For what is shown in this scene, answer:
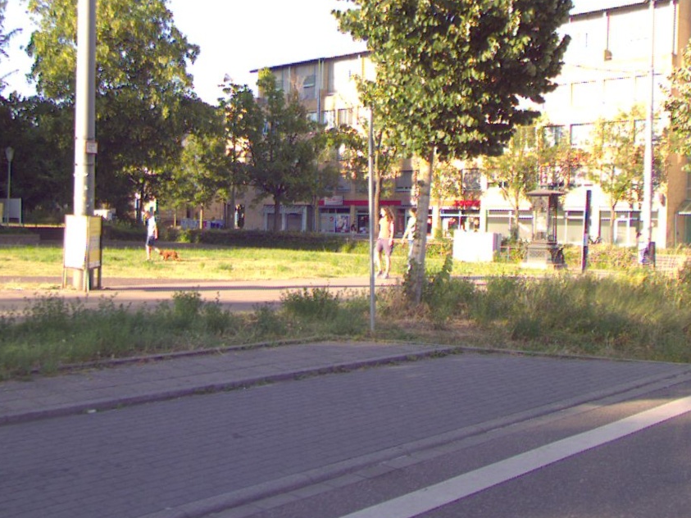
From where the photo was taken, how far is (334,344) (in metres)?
9.50

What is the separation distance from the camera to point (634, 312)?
12.7 metres

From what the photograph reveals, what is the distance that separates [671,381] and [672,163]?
6510 cm

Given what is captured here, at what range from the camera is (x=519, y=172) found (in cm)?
7221

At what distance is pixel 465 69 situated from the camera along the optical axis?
36.7 ft

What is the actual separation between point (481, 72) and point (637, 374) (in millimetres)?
4250

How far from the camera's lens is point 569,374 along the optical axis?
351 inches

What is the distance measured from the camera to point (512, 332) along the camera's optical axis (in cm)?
1153

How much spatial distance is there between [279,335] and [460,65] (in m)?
4.42

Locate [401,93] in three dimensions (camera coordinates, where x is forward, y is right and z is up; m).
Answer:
(13.42, 0.87, 2.60)

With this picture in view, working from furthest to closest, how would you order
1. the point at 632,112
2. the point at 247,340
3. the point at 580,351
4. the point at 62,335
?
the point at 632,112 > the point at 580,351 > the point at 247,340 > the point at 62,335

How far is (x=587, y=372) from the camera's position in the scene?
9.16m

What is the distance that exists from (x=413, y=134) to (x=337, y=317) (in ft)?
10.8

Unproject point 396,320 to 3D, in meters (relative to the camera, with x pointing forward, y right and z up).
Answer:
(11.75, 0.69, -0.83)

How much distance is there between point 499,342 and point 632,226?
64828 millimetres

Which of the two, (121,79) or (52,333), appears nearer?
(52,333)

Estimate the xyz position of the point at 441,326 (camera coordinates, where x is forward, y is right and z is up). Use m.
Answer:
(11.59, 1.29, -0.89)

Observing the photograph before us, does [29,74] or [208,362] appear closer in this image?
[208,362]

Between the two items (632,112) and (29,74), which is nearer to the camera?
(29,74)

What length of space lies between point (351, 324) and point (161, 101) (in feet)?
106

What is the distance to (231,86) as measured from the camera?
177 feet

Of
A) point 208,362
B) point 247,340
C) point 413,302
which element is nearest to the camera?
point 208,362

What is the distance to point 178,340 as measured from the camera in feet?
29.1
